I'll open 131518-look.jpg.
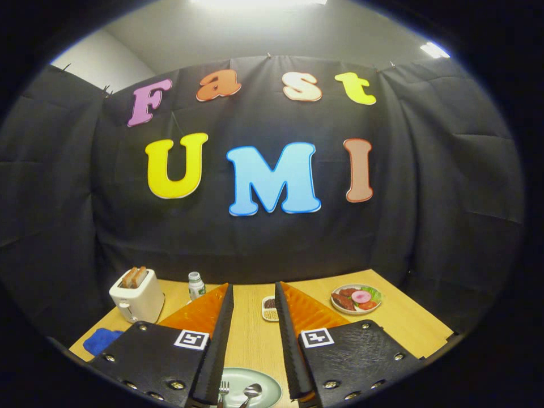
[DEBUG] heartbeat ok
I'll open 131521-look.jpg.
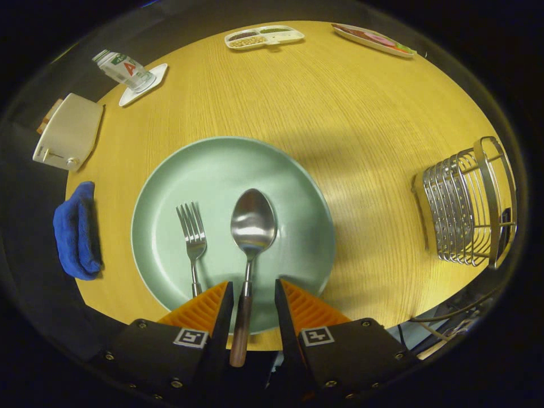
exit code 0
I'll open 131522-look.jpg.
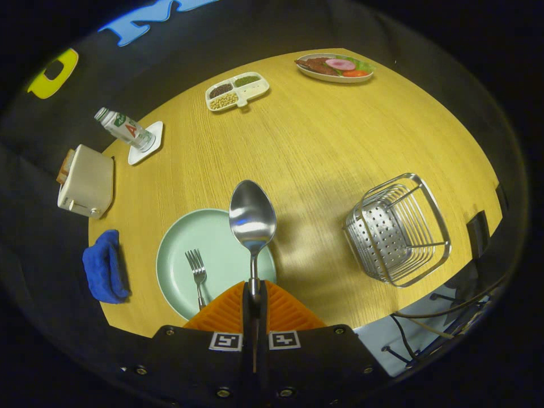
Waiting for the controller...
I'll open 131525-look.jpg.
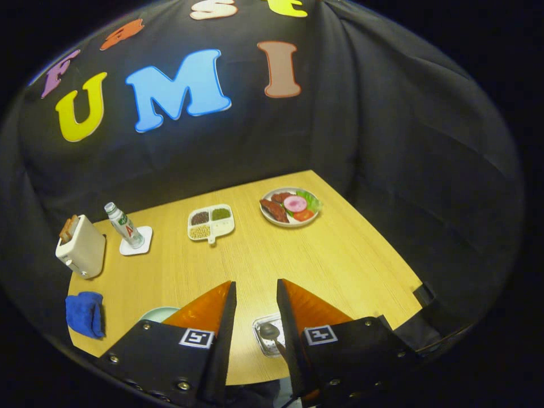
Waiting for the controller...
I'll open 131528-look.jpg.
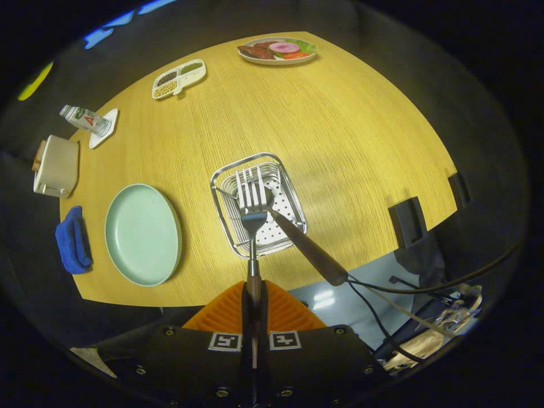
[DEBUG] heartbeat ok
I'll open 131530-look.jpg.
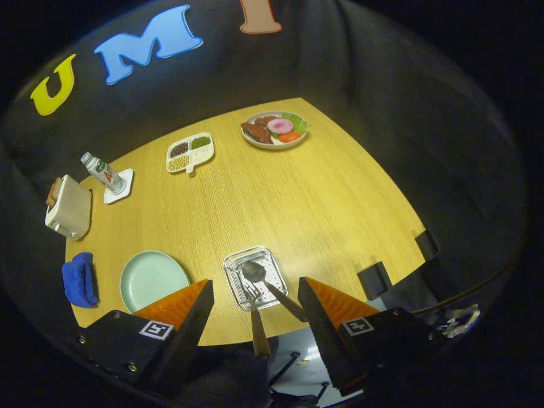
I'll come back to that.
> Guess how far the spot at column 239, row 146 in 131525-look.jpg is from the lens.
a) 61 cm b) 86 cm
a) 61 cm
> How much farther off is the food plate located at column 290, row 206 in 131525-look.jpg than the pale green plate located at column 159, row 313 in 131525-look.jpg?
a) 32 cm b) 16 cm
a) 32 cm
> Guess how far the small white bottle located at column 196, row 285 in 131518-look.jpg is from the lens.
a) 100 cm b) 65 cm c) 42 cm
c) 42 cm
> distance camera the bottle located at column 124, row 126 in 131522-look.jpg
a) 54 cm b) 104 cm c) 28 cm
c) 28 cm
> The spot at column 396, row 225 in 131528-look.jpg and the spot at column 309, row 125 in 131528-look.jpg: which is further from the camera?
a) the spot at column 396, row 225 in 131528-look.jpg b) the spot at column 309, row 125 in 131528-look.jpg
b) the spot at column 309, row 125 in 131528-look.jpg
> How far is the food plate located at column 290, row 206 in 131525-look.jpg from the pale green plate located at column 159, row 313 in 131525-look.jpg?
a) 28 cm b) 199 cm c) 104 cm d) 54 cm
d) 54 cm
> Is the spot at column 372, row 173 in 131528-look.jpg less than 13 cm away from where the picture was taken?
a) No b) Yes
a) No
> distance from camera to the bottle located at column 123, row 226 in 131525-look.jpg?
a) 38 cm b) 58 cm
a) 38 cm
